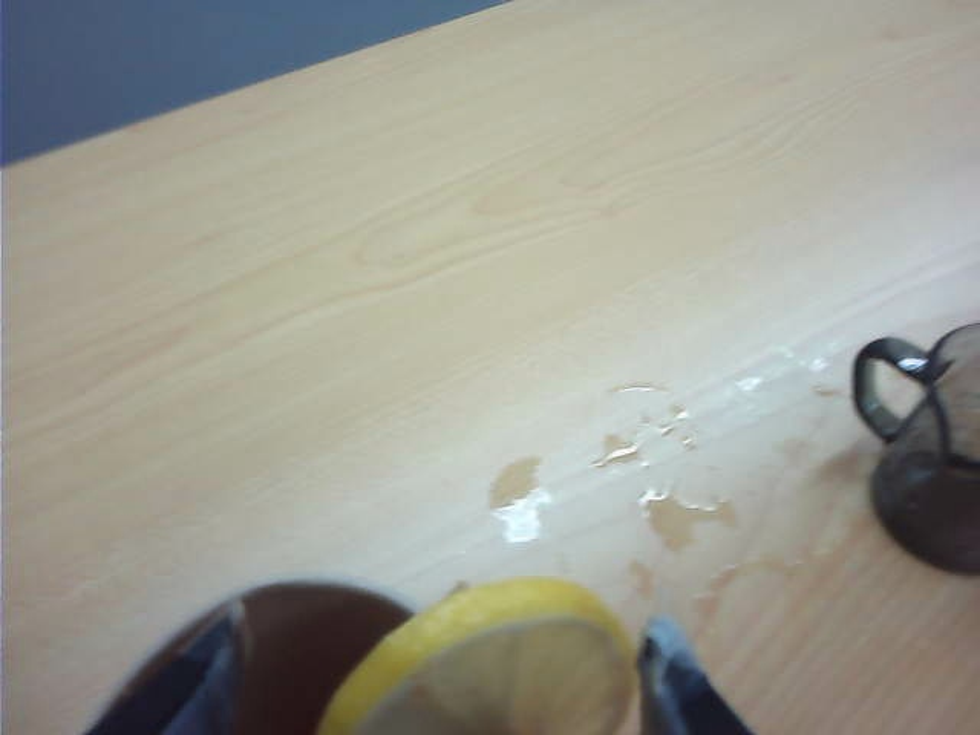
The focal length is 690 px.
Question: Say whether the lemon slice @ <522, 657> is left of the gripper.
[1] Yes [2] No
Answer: 2

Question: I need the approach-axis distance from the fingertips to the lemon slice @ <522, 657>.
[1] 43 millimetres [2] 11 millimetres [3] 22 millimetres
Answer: 2

